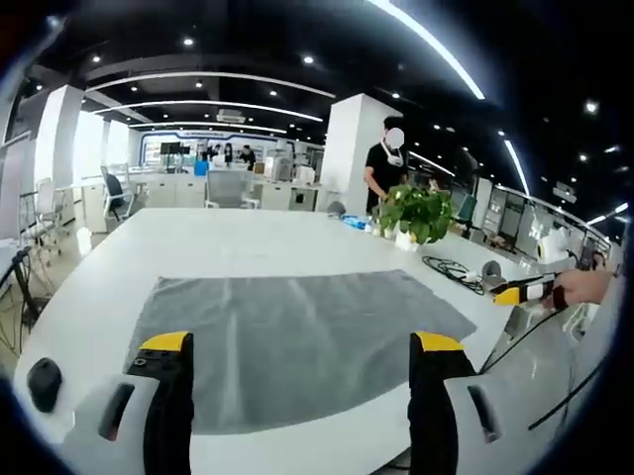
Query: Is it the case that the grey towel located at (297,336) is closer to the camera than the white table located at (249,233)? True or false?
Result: true
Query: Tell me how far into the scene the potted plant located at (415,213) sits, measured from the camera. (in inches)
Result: 32.0in
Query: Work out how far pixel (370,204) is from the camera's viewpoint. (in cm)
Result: 185.3cm
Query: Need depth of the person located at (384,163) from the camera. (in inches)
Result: 66.4in
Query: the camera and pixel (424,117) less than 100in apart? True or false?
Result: false
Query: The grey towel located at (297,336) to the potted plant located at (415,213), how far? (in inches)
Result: 28.9in
